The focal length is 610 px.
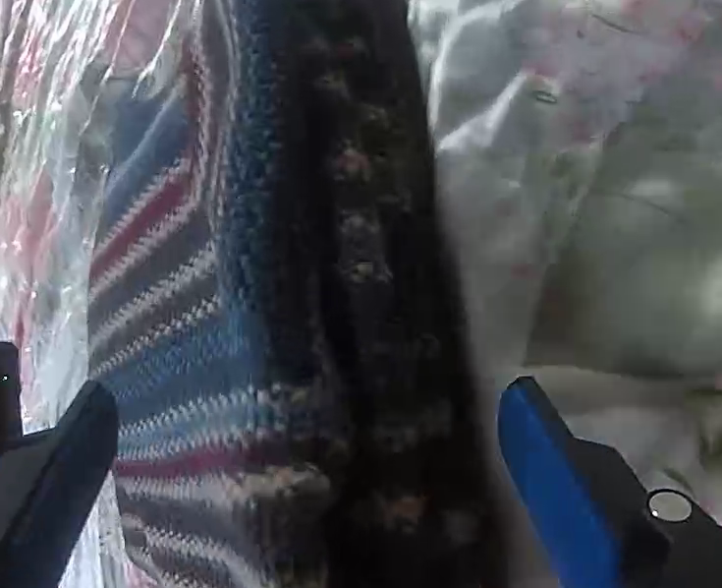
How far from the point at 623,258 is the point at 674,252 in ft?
0.04

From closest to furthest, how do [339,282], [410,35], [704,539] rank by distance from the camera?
[704,539] → [339,282] → [410,35]

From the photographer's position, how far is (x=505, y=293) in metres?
0.14

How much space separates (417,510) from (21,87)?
1.14 m

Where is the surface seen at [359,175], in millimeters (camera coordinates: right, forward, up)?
(0, 146, 29)

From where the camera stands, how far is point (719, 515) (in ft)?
0.31

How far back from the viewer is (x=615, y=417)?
0.383ft

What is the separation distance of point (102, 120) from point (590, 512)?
0.57 m

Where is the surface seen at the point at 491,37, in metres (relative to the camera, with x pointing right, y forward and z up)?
(0.034, 0.141, 0.064)

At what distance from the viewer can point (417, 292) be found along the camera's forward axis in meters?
0.15

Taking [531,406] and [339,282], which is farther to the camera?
[339,282]

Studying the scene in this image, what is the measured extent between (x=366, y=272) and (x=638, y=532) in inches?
3.39

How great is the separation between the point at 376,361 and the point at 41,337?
2.410 feet

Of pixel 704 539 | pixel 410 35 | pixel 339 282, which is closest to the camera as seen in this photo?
pixel 704 539

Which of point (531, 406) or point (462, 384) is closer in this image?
point (531, 406)

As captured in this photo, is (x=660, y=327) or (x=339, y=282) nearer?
(x=660, y=327)

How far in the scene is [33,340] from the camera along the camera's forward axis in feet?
2.51

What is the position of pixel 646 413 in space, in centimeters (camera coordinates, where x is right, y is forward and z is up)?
(5.7, 11.1, -2.5)

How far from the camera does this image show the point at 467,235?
5.84 inches

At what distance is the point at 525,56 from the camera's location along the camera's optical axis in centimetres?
13.3

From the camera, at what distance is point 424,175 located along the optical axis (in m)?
0.16

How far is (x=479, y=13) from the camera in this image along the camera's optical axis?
0.14 metres

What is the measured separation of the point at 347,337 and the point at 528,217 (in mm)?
50
